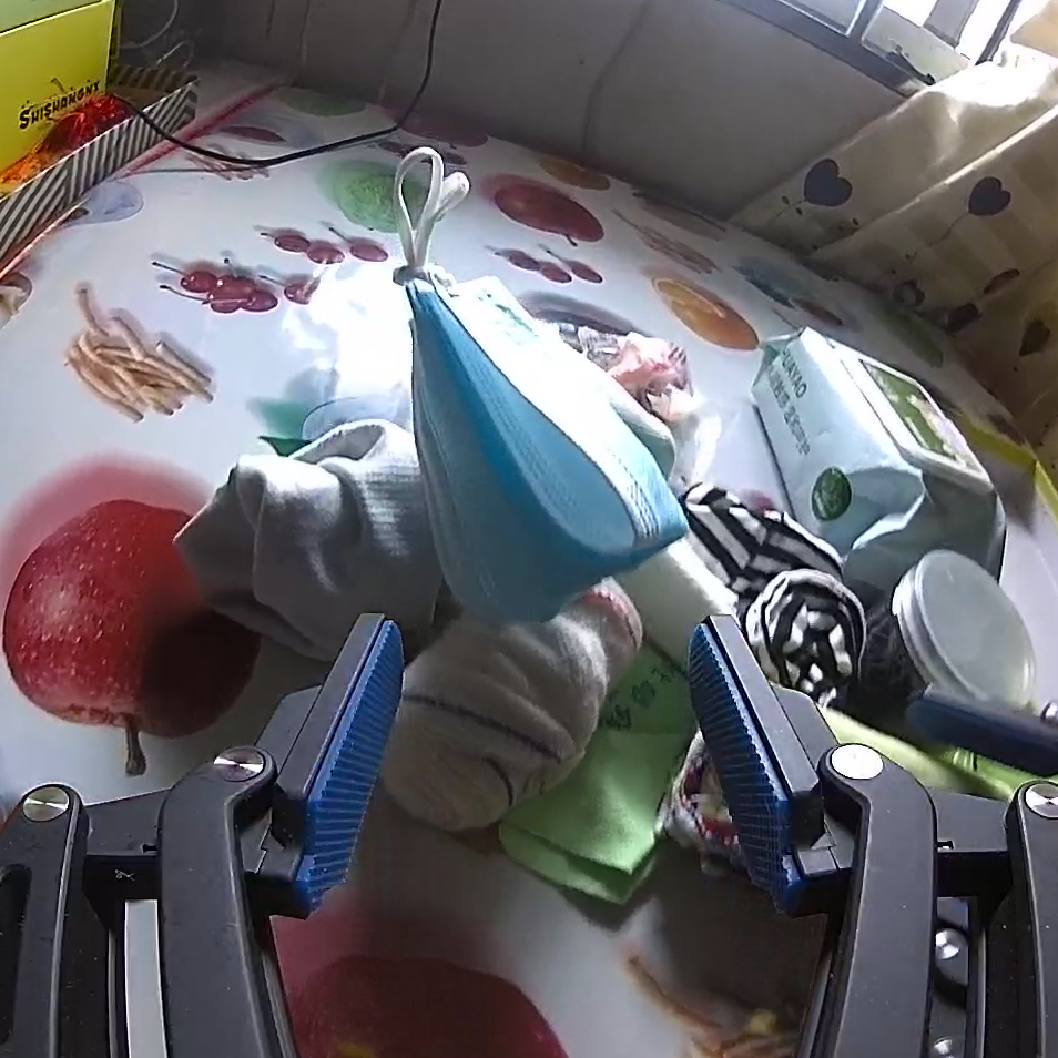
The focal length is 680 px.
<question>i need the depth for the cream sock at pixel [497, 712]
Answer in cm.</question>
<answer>~15.1 centimetres.</answer>
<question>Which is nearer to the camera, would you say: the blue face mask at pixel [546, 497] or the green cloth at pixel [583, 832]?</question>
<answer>The blue face mask.</answer>
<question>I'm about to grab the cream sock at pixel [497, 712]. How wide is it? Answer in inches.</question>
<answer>~1.9 inches.</answer>
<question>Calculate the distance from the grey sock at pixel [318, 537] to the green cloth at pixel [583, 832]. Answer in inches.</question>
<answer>~4.3 inches.</answer>
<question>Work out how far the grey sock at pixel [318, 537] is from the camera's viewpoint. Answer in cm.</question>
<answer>~16.9 centimetres.</answer>
